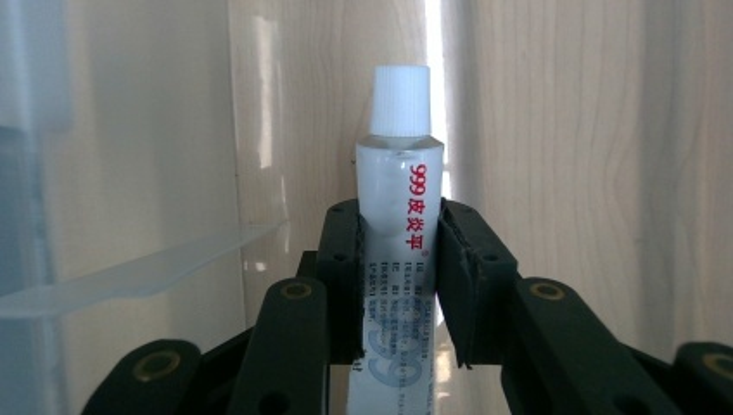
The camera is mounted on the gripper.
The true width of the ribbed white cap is 1.3 centimetres.
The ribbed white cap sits 8.9 centimetres from the camera.
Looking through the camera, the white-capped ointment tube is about 8.6 centimetres away.
